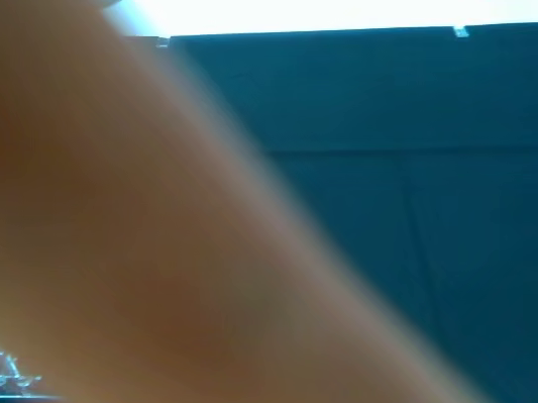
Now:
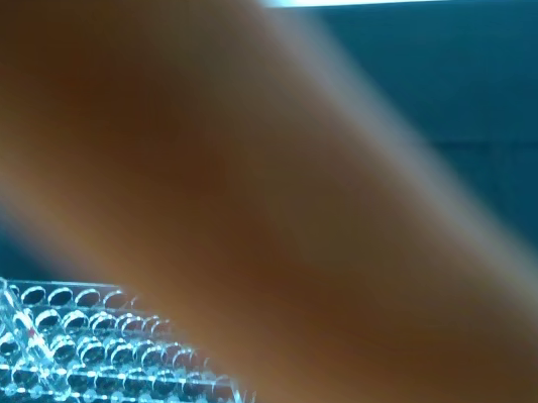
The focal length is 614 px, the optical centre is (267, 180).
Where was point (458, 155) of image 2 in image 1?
[371, 160]
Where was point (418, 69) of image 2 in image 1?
[334, 87]
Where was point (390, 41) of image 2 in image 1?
[309, 64]
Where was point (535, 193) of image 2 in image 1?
[435, 191]
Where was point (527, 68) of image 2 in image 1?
[426, 86]
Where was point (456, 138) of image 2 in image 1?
[369, 147]
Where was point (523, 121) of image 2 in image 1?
[424, 132]
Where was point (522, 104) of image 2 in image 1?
[423, 117]
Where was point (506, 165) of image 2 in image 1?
[410, 168]
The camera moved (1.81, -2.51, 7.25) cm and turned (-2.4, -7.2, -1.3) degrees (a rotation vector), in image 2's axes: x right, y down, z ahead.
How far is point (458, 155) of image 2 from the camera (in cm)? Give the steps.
In image 1: (371, 160)
Lens distortion: small
Without the rotation = (371, 160) rotated by (2.4, 7.2, 1.3) degrees = (454, 137)
Shift in y = 137 - 155 = -18 px
Pixels from centre = 137 - 180 = -43 px
Depth = (focal length * move down - pixels from centre * move ahead) / shift = (614 * (-2.51) - (-43) * 7.25) / (-18) = (-1541.14 - (-311.75)) / (-18) = -1229.39 / (-18) = 68.3 cm
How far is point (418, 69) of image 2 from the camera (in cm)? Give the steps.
In image 1: (334, 87)
Lens distortion: small
Without the rotation = (334, 87) rotated by (2.4, 7.2, 1.3) degrees = (417, 61)
Shift in y = 61 - 69 = -8 px, too small to triangulate
Depth ≈ 82.3 cm
